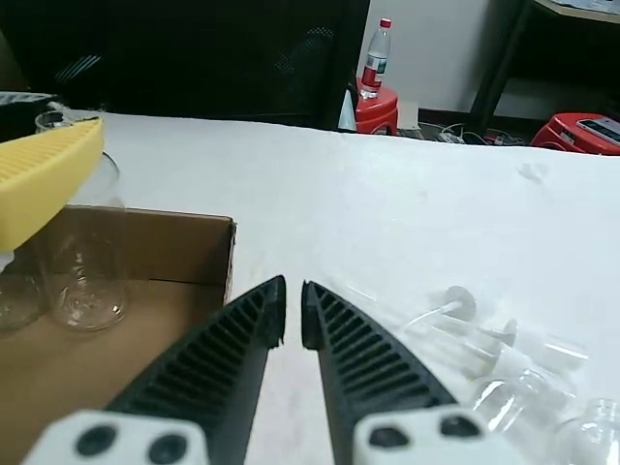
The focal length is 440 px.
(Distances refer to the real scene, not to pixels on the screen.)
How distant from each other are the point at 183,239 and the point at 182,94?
309 mm

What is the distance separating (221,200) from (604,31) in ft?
5.708

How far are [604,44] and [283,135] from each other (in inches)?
64.29

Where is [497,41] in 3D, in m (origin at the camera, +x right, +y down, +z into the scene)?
(0.712, -0.691, 1.645)

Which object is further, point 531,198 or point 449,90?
point 449,90

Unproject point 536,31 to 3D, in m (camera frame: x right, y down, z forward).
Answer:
(0.803, -0.682, 1.541)

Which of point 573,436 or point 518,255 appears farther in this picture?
point 518,255

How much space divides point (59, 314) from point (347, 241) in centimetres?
20.4

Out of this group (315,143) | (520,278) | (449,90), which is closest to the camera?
(520,278)

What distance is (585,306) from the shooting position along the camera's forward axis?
31.7cm

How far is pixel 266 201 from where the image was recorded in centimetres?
38.6

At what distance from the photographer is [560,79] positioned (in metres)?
1.646

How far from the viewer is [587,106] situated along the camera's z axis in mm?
1684

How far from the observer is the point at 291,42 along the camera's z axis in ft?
1.576

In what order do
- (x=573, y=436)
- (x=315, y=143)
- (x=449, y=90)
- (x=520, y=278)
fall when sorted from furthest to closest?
(x=449, y=90) > (x=315, y=143) > (x=520, y=278) > (x=573, y=436)

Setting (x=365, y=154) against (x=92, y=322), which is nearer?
(x=92, y=322)

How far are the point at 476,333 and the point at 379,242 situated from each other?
101 millimetres

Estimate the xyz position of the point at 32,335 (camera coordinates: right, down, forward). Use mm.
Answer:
(-160, 64, 257)

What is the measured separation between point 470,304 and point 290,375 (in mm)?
138

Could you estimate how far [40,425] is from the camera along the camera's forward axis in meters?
0.216

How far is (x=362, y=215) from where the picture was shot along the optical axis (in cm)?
37.8

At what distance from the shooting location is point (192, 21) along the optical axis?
473 millimetres

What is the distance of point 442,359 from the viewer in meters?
0.271
